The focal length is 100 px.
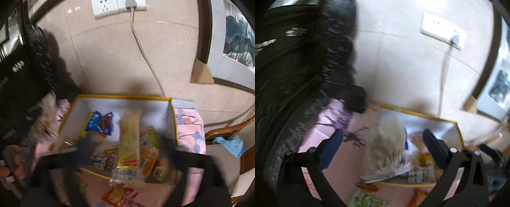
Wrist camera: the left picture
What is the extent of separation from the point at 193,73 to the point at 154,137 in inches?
10.84

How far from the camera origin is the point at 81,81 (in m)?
0.462

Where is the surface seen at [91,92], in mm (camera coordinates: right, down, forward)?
(-194, -60, 507)

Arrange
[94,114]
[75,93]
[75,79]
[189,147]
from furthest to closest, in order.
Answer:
[75,79], [75,93], [94,114], [189,147]

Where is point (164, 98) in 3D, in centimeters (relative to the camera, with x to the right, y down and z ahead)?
(10.7, -1.4, 27.3)

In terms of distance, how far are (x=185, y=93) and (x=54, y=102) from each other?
662mm

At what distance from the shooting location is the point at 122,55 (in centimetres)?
33.1

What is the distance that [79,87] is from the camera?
49.8 centimetres

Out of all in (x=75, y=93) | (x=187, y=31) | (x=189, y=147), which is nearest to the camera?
(x=187, y=31)

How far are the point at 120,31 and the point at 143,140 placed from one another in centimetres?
35.5

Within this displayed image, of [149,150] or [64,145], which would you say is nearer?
[149,150]

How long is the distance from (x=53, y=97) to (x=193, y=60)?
673mm

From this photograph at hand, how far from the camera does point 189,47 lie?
24.7cm

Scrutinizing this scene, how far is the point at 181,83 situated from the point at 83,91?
49.5cm

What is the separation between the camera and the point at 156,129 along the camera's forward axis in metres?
0.331

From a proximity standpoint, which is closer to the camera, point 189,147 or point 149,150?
point 149,150

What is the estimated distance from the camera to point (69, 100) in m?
0.454

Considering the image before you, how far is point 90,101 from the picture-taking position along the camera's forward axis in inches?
13.76

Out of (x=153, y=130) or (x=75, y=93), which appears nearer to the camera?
(x=153, y=130)

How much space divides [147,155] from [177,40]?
354 millimetres

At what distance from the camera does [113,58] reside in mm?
346

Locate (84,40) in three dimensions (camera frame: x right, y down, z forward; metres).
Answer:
(-0.164, -0.245, 0.296)

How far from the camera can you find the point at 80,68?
399 millimetres
